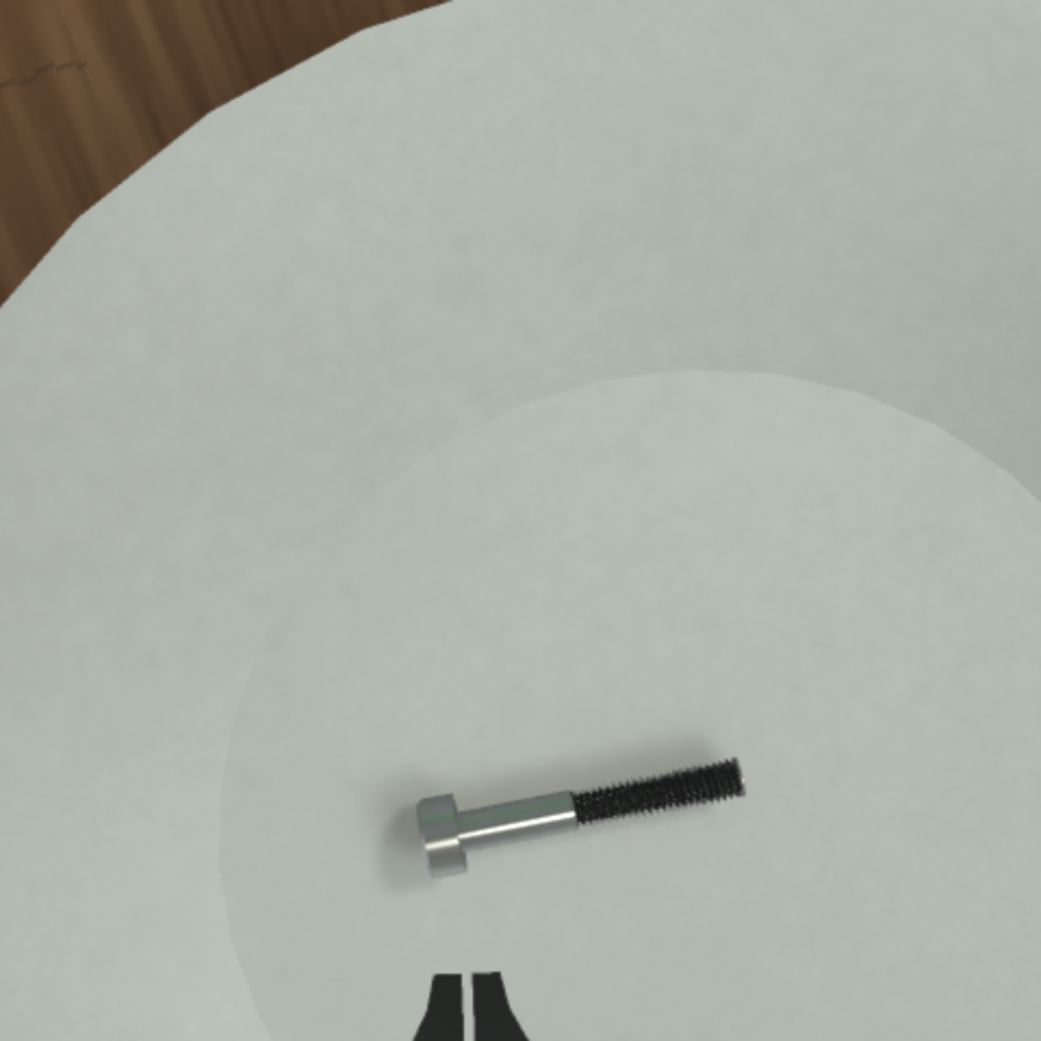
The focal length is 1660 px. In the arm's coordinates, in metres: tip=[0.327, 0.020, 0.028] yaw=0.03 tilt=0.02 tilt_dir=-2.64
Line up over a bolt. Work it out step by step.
Bolt: at (560, 812)
Spot straight below the gripper: (465, 757)
Gap right in the image ≈ 0.011 m
Gap up in the image ≈ -0.005 m
Image right, in the arm's axes = (cos(yaw), sin(yaw)) = (cos(0.03), sin(0.03)) = (1.000, 0.030)
Image up, in the arm's axes = (-sin(yaw), cos(yaw)) = (-0.030, 1.000)
Move = gap right * image right + gap up * image up = 0.011 * (1.000, 0.030) + (-0.005) * (-0.030, 1.000) = (0.011, -0.005) m
Target = tip + move = (0.327, 0.020) + (0.011, -0.005) = (0.338, 0.015) m
Distance to move = sqrt(0.011^2 + (-0.005)^2) = 0.012 m
Already lined up (within 0.02 m)? 0.012 < 0.02, so yes
